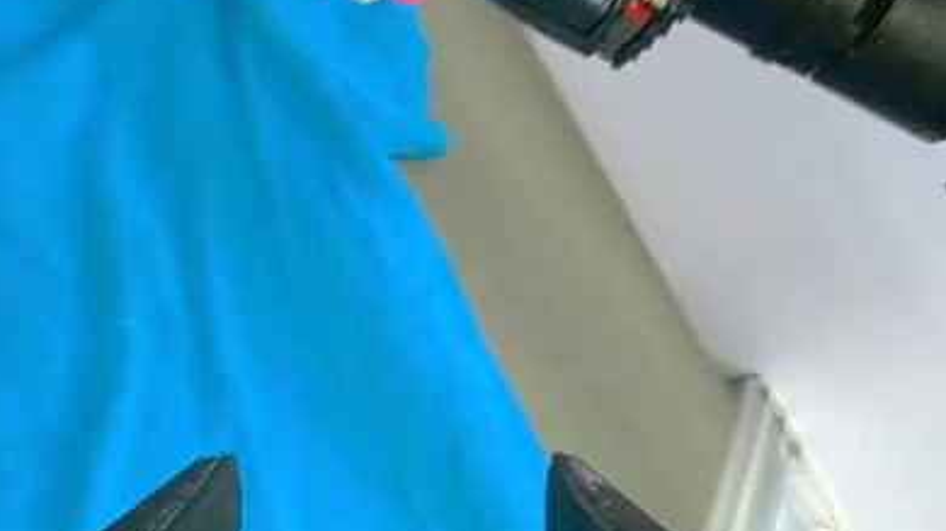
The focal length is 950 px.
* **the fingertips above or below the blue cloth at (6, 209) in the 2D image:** below
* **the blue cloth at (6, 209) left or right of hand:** left
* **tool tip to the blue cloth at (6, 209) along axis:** 15.9 cm
